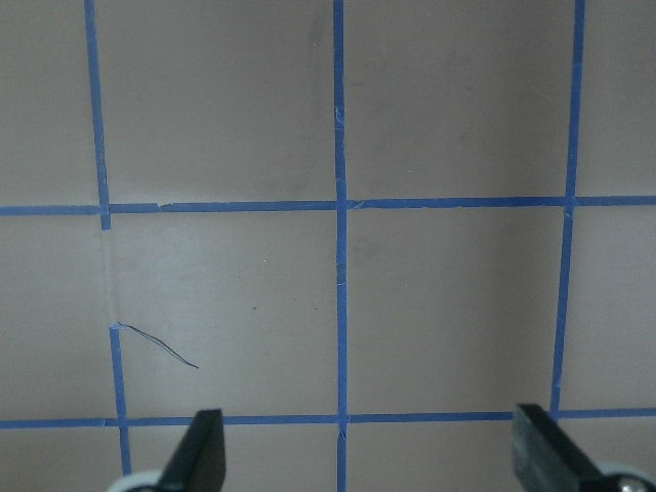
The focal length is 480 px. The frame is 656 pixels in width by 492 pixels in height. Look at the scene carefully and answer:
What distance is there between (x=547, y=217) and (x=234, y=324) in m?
0.35

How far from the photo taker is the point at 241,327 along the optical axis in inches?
20.35

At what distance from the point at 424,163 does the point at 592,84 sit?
0.606ft

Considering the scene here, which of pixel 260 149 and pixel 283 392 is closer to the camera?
pixel 260 149

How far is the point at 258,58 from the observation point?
472mm

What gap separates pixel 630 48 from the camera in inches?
18.60

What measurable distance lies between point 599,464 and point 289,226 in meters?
0.45

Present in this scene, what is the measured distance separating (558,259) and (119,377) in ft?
1.62

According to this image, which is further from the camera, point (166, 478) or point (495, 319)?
point (495, 319)

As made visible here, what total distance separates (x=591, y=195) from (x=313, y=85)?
12.19 inches

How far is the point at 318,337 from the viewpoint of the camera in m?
0.52

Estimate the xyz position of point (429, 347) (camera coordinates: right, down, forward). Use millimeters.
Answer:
(109, 112, 522)

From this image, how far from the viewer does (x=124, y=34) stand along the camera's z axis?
46.8cm

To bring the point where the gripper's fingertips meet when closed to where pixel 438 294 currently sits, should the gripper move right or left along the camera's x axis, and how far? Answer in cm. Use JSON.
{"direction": "right", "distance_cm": 10.4}

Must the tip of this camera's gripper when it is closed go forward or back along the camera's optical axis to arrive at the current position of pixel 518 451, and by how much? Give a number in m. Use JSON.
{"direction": "back", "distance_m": 0.019}

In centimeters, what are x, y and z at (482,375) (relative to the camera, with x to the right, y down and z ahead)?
(16.8, 14.3, 52.7)

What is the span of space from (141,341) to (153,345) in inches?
0.51

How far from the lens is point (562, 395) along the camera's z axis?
0.53 m

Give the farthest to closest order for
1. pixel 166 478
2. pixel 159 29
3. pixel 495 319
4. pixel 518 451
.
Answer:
pixel 495 319
pixel 159 29
pixel 518 451
pixel 166 478

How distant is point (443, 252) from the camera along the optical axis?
505 millimetres

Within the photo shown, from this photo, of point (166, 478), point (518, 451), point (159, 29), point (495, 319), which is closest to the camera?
point (166, 478)

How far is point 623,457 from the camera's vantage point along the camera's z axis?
54.4 centimetres

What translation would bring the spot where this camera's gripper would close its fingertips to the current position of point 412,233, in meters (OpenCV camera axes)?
(0.075, -0.071, 0.341)

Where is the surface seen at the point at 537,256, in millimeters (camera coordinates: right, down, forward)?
(220, 11, 506)

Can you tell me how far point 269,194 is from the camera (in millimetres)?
494

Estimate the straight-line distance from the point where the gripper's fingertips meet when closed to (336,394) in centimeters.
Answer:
38.5
